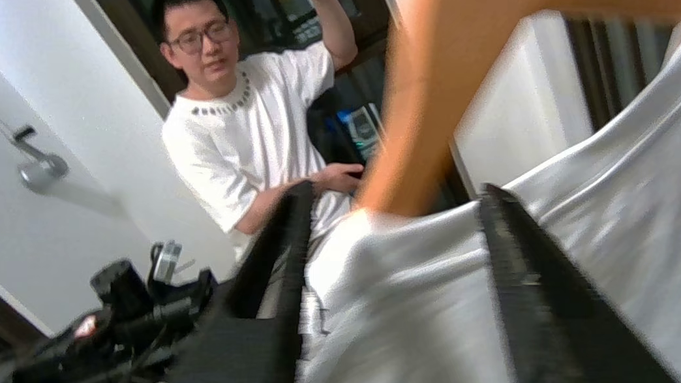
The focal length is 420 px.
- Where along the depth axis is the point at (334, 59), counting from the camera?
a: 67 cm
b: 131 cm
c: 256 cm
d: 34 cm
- b
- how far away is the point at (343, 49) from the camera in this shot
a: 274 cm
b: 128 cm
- b
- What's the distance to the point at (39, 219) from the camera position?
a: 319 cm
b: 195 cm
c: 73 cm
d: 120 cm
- d
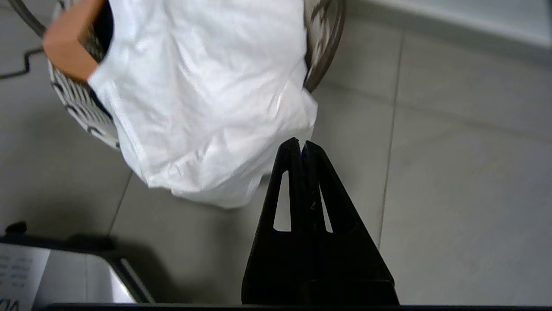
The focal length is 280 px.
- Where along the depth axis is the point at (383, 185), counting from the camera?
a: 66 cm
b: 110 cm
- a
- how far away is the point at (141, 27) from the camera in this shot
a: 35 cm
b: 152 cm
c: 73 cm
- a
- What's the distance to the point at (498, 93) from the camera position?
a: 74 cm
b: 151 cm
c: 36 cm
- a
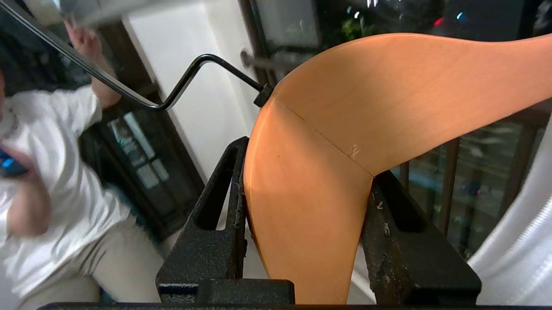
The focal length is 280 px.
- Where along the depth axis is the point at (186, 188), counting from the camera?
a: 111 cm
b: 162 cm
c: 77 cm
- b
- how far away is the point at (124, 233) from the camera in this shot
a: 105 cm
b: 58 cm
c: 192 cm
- a
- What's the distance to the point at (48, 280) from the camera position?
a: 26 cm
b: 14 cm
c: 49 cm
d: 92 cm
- d
